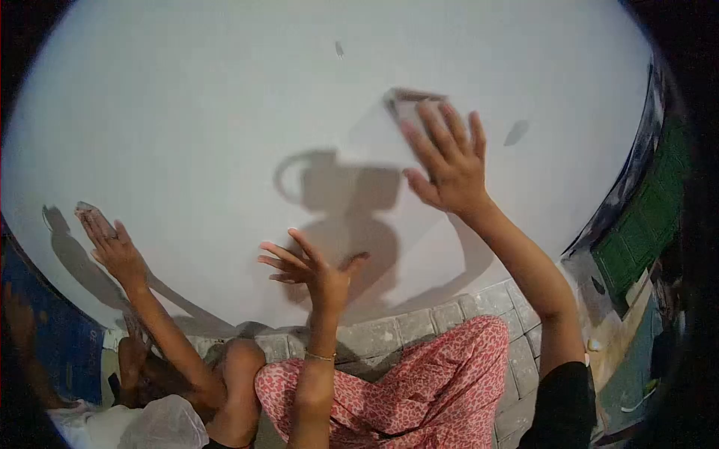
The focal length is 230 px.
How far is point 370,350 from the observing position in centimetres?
58.9

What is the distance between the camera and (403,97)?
191 millimetres

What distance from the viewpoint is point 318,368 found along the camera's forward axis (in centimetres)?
31.7

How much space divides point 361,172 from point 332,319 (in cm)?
22.4

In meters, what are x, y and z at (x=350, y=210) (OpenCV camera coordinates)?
(0.005, -0.021, 0.299)

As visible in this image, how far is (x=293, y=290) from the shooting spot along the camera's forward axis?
0.44 metres

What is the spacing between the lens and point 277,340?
1.986ft

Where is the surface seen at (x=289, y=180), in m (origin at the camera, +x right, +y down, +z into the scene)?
(-0.063, -0.052, 0.247)

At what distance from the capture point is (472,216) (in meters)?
0.27

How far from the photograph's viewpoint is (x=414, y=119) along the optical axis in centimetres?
21.3

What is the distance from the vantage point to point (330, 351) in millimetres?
329

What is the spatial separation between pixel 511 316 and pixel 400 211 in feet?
2.16

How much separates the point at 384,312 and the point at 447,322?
21.3 cm

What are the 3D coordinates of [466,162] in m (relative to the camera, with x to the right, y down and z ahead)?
(0.140, -0.075, 0.234)

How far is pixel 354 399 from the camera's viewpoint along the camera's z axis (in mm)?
363
